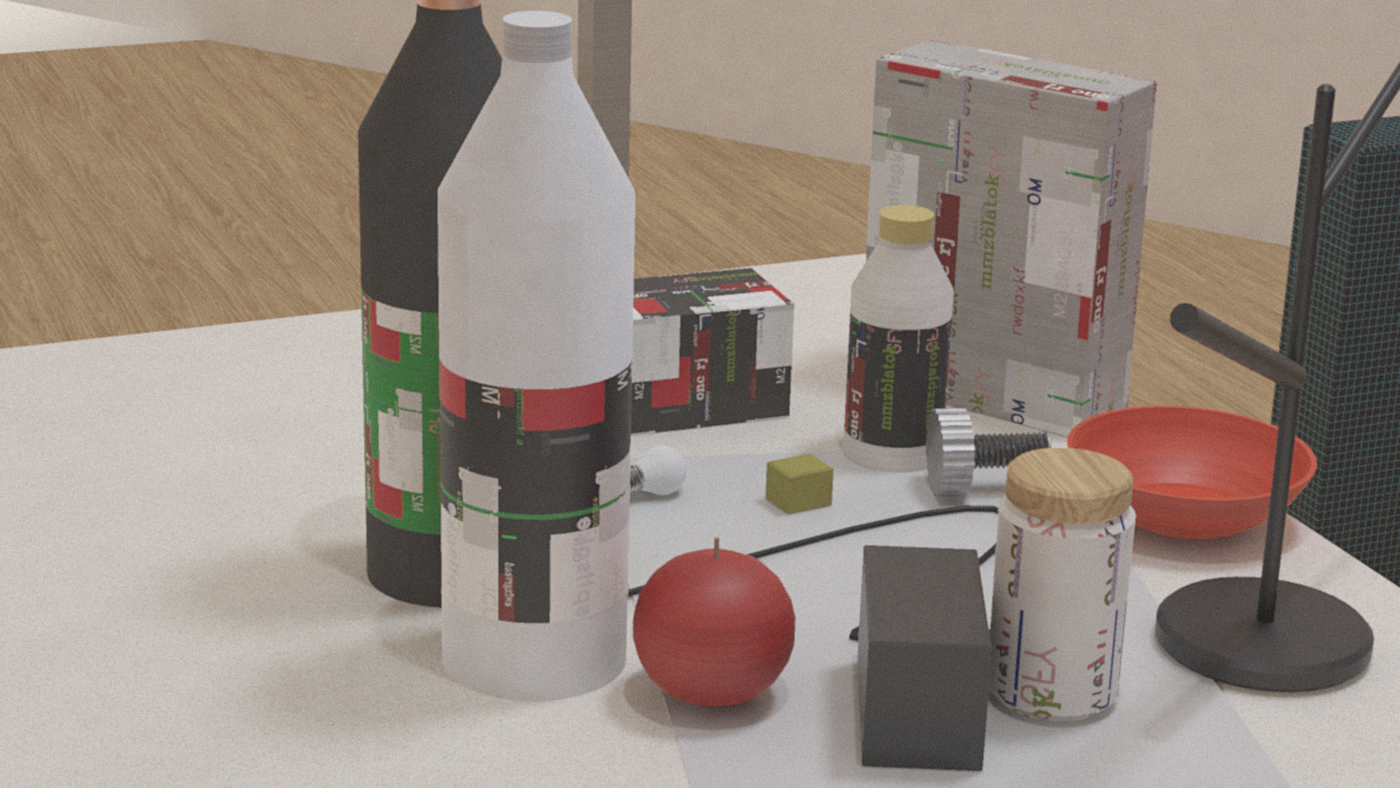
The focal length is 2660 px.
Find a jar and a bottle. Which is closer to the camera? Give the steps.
Jar: pixel (1061, 583), depth ≈ 119.3 cm
Bottle: pixel (897, 345), depth ≈ 146.6 cm
Comparison: 119.3 < 146.6
Answer: jar
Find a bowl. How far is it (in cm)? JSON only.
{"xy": [1193, 466], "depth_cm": 148.4}
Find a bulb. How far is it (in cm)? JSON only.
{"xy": [658, 471], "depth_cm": 144.0}
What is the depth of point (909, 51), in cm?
157.2
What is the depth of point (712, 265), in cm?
443.8
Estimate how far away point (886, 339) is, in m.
1.466
